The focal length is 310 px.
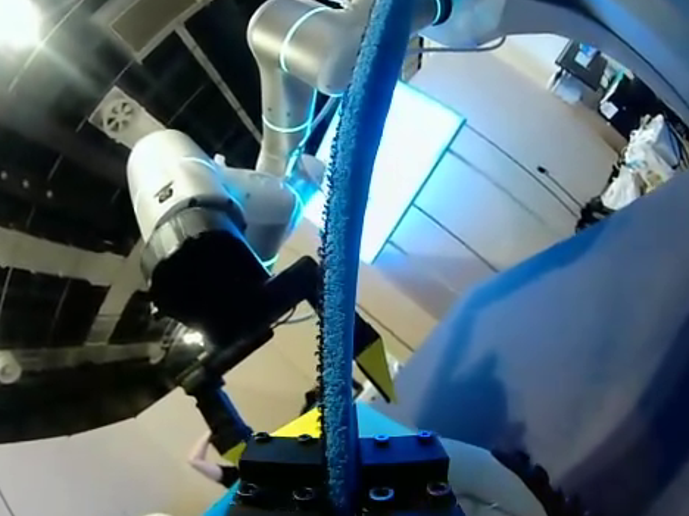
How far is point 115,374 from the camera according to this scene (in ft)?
15.10

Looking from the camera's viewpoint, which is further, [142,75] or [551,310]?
[142,75]

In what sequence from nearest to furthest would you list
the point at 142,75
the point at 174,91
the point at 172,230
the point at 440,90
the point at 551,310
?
the point at 172,230 → the point at 551,310 → the point at 440,90 → the point at 142,75 → the point at 174,91

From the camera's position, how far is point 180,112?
394.4 centimetres

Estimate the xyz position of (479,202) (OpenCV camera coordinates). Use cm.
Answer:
(96.5, -41.7, 207.5)

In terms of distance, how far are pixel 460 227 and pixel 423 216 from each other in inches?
10.78

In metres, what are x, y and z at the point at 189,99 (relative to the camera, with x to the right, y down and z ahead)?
(-2.377, -2.517, 3.944)

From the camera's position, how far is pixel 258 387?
240.3cm

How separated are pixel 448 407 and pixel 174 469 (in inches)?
92.15

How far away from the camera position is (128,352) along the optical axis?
4.98 meters

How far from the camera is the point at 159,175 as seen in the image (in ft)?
0.79

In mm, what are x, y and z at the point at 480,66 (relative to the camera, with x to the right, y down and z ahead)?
(1148, -1666, 2116)

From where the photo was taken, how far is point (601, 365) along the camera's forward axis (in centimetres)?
15.5

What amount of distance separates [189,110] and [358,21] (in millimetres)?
4949

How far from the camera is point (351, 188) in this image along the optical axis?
0.06 meters

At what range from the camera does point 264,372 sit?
2400mm

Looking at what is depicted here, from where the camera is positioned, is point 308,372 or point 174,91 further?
point 174,91

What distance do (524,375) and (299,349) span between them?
7.320 ft

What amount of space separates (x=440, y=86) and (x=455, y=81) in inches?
5.51

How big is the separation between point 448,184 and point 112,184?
4698 millimetres

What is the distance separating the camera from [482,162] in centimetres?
211.1

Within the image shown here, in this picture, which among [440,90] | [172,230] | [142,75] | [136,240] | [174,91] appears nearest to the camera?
[172,230]

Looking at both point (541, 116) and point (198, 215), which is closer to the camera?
point (198, 215)
